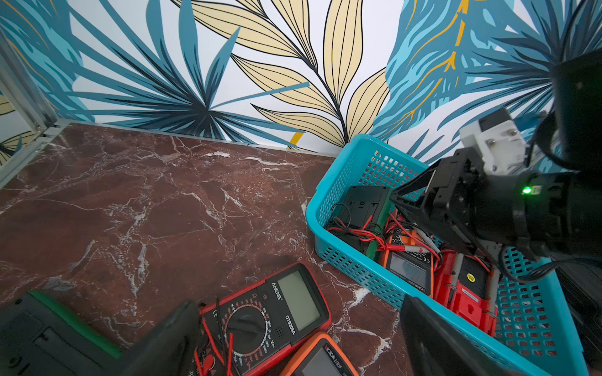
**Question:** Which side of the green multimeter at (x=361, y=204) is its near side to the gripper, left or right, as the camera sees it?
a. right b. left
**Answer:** b. left

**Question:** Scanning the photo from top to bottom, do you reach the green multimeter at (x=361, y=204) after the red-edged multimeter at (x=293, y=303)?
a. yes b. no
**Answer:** b. no

